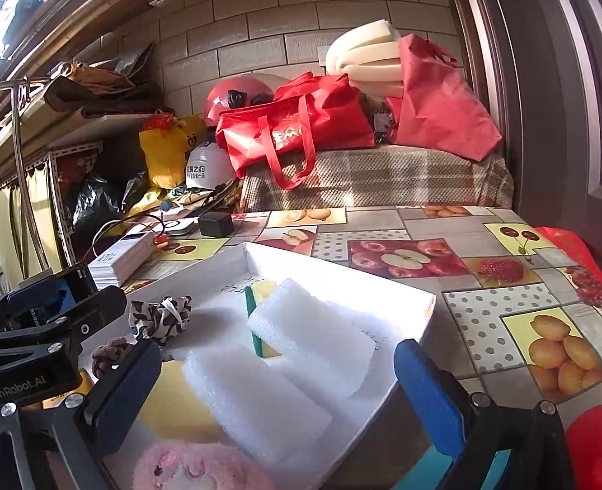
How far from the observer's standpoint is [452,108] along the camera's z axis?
543 mm

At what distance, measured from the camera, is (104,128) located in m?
0.729

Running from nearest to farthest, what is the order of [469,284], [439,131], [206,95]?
[469,284], [439,131], [206,95]

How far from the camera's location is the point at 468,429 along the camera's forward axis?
0.056 meters

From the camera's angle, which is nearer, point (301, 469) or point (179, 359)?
point (301, 469)

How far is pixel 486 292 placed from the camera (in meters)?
0.270

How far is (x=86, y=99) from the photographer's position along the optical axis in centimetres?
58.2

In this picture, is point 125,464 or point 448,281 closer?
point 125,464

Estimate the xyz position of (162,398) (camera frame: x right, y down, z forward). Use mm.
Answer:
(-88, 99, 144)

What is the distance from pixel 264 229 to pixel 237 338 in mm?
317

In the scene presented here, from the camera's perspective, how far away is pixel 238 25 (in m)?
0.836

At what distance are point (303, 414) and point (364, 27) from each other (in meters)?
0.836

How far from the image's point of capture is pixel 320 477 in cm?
9.1

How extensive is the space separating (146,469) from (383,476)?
0.428ft

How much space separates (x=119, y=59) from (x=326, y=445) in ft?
3.978

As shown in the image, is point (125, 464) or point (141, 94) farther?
point (141, 94)

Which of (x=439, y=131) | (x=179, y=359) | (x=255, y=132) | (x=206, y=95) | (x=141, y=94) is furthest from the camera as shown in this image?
(x=206, y=95)

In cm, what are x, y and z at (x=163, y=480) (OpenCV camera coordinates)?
(-6.0, 10.7, 8.1)

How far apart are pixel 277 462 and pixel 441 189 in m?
0.665

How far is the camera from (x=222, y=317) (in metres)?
0.275

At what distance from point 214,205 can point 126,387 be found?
28.88 inches

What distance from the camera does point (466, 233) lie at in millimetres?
419

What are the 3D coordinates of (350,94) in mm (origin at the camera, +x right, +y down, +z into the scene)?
(136, -390, 646)
